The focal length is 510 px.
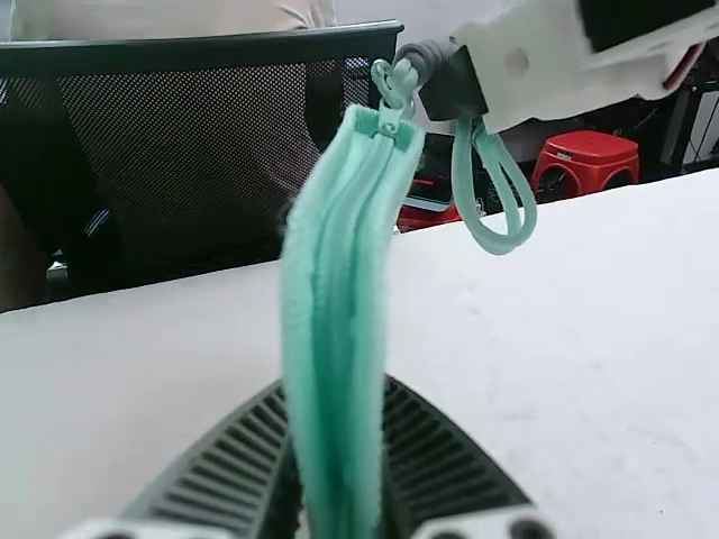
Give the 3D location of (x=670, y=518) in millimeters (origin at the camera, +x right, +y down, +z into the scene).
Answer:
(151, 121, 247)

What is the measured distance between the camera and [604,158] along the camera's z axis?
180.9cm

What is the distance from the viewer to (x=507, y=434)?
0.30 meters

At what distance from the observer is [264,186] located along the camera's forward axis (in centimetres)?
72.0

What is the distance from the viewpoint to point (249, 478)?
0.285ft

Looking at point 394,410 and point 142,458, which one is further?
point 142,458

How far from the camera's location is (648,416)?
30.1 centimetres

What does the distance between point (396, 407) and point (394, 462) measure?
15 mm

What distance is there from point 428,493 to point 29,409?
1.150ft

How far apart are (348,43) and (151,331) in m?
0.41

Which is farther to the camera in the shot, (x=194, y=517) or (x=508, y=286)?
(x=508, y=286)

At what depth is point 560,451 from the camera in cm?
28.3

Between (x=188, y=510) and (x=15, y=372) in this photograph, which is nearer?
(x=188, y=510)

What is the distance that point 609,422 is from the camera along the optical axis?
0.981ft

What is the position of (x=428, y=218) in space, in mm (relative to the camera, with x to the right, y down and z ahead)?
(186, -139, 1366)

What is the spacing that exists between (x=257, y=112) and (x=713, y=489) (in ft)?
1.95

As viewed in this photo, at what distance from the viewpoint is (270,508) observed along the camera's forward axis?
0.273 feet

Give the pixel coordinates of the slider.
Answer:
(390, 126)

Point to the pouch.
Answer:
(338,282)
